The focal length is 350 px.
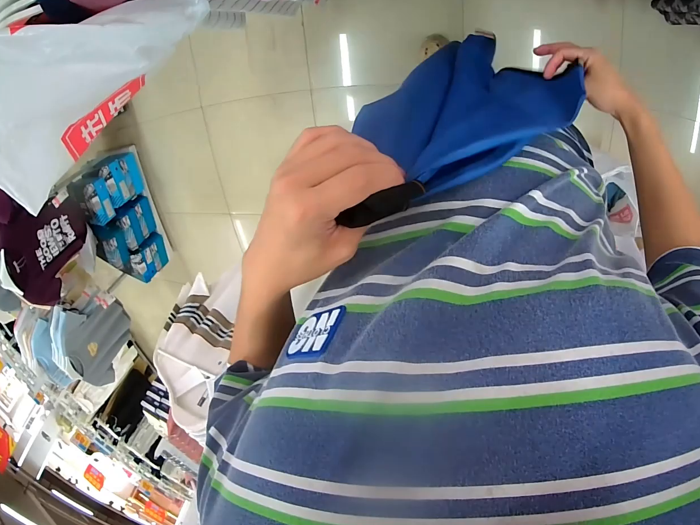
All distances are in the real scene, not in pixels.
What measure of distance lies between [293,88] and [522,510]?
59.78 inches

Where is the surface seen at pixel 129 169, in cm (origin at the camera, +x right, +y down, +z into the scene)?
(-140.1, -55.3, 179.8)

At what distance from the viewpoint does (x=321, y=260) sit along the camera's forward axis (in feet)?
0.805

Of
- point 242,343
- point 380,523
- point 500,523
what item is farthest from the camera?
point 242,343

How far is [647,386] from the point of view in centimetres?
12.5

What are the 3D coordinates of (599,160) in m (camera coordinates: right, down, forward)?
(0.896, -0.373, 0.977)

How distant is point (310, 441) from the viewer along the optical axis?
0.592 ft

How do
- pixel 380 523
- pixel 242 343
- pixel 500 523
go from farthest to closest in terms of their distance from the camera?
1. pixel 242 343
2. pixel 380 523
3. pixel 500 523

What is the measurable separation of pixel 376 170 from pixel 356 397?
136 mm

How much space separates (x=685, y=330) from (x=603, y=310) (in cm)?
9.3

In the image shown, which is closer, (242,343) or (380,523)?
(380,523)

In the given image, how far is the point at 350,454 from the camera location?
0.551 ft

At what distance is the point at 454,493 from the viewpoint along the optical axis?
5.30 inches

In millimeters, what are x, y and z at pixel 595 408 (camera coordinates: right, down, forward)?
(122, 77, 132)

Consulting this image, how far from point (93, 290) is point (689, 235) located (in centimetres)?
231.9

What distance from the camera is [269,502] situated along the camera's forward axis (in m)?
0.170

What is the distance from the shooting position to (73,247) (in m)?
1.378

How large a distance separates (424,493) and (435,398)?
0.053m

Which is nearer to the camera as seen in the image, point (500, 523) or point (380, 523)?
point (500, 523)

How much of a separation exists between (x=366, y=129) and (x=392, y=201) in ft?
0.334

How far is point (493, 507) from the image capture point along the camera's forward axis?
124mm

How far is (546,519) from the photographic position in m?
0.109
